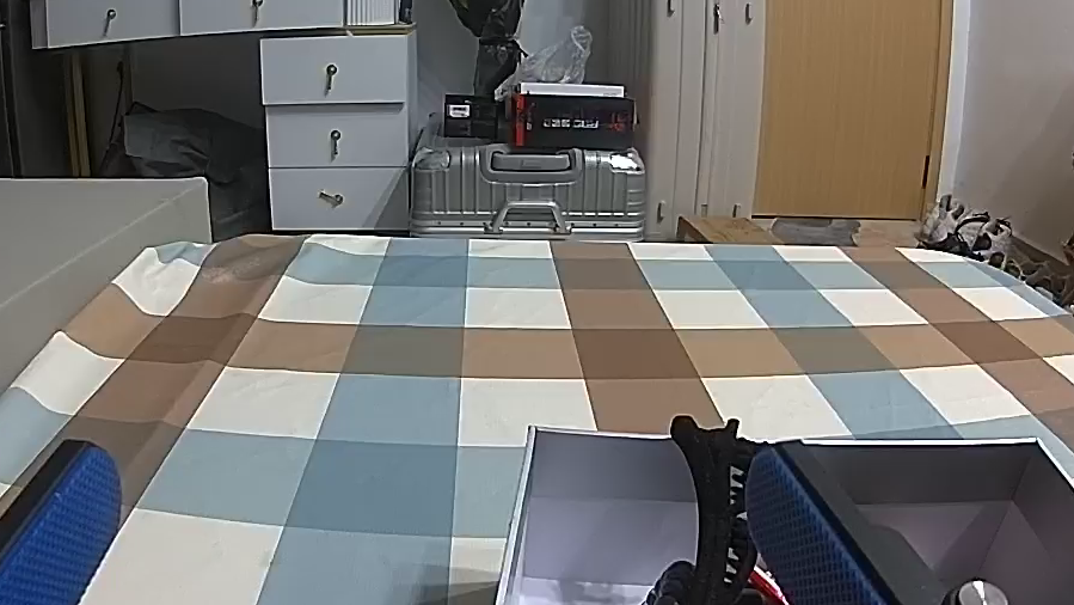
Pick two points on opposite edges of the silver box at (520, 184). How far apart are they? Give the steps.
Physical span: about 46.5 cm
Endpoints: (410, 183), (644, 187)
Apparent span = sqrt((644 - 410)^2 + (187 - 183)^2) = 234 px
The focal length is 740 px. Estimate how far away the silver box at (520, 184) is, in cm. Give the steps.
Distance from the camera = focal length * physical span / apparent span = 740 * 46.5 / 234 = 147.1 cm
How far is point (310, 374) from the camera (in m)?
0.38
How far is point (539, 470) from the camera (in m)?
0.22
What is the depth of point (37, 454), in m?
0.29
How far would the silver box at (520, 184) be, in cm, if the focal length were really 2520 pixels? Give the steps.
Distance from the camera = focal length * physical span / apparent span = 2520 * 46.5 / 234 = 500.8 cm
